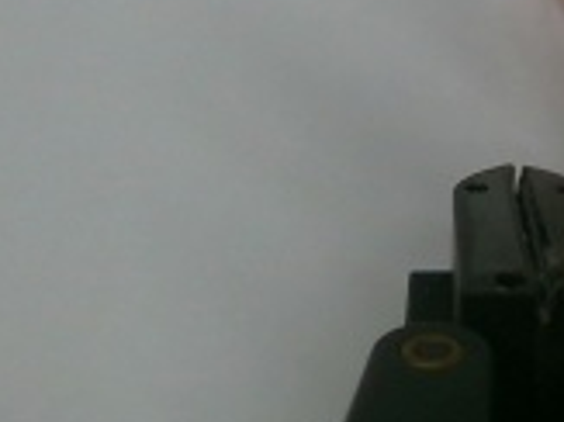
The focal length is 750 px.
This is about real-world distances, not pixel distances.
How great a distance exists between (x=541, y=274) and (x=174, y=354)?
6.6cm

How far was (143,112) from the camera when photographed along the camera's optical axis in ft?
0.456

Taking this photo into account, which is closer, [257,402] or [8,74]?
[257,402]

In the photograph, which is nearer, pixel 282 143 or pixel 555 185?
pixel 555 185

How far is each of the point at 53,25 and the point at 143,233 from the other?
45 mm

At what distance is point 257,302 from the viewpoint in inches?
4.86

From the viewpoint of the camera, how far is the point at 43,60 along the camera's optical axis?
147mm

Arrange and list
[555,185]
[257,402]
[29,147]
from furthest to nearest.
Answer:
[29,147]
[257,402]
[555,185]

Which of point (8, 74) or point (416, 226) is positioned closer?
point (416, 226)

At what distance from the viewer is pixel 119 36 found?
14.5cm

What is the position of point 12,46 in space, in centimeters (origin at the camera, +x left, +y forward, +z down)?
(4.8, 14.9, -3.0)

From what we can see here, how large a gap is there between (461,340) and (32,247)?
0.284 ft

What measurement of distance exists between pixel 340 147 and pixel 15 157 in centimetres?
5.7

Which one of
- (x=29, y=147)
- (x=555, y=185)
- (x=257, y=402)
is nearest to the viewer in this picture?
(x=555, y=185)

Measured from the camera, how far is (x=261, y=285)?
12.4 centimetres

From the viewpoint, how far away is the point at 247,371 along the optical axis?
0.396 feet

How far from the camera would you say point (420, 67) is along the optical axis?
0.129 m

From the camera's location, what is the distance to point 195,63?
139 mm

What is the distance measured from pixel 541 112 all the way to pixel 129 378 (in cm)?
7.9

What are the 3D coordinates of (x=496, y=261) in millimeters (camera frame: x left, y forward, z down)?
(-24, 80, 6)

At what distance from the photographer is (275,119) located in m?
0.132

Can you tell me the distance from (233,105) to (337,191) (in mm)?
25

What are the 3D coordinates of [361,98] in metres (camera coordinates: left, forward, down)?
(-0.014, 0.130, -0.019)
